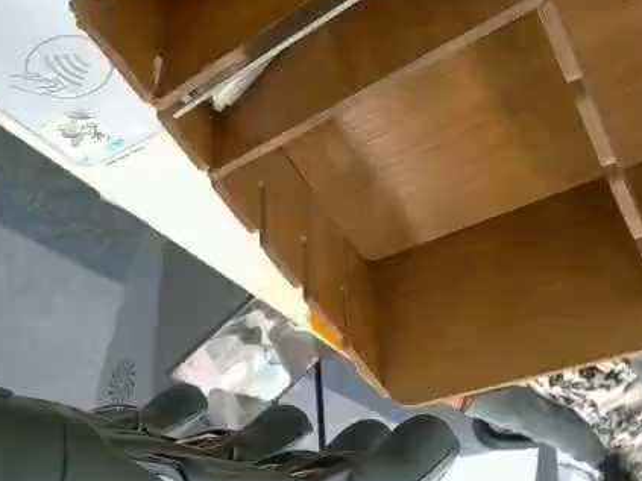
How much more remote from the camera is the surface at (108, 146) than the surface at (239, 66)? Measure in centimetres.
Approx. 9.2 cm.
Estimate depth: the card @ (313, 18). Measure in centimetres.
Approx. 16.2 cm.
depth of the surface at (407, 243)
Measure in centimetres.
Approx. 25.9 cm.
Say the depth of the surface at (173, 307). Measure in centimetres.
Approx. 120.3 cm.
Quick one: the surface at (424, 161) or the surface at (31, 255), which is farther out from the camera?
The surface at (31, 255).
